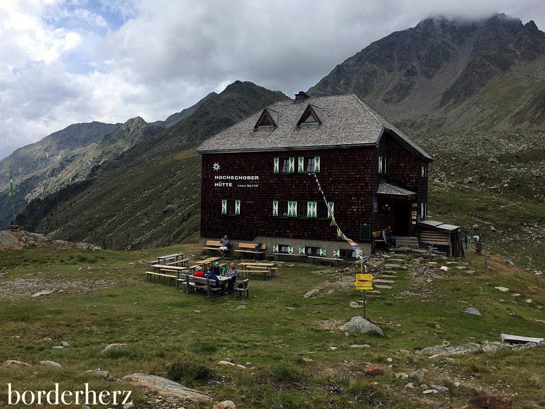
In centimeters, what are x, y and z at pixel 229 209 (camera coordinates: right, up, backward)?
(-357, -43, -3117)

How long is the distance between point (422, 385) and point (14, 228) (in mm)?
38723

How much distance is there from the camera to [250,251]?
29.4 meters

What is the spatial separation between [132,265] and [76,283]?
6112 millimetres

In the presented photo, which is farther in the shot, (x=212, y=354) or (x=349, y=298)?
(x=349, y=298)

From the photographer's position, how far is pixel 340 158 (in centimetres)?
2700

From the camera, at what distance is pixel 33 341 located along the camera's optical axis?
1036 centimetres

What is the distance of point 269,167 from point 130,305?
53.3 ft

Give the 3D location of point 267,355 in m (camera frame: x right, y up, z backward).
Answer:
(-0.14, -4.07, -10.13)

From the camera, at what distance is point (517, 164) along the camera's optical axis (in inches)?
2655

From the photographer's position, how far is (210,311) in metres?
15.7

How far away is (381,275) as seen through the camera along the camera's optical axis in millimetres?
22062

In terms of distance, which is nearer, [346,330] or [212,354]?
[212,354]

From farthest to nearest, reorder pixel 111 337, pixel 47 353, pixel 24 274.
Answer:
1. pixel 24 274
2. pixel 111 337
3. pixel 47 353

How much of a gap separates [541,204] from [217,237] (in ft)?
155

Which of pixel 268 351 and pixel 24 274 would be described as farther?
pixel 24 274

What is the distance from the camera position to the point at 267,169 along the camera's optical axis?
29.5m

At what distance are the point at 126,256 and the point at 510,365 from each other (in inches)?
1106

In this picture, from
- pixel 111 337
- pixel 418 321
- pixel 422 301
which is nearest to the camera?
pixel 111 337

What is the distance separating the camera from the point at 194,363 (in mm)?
8734

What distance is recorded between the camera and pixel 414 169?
29.5 meters

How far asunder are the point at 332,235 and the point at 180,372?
20.2 metres

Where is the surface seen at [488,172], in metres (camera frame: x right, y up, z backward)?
(37.01, 5.49, -64.25)
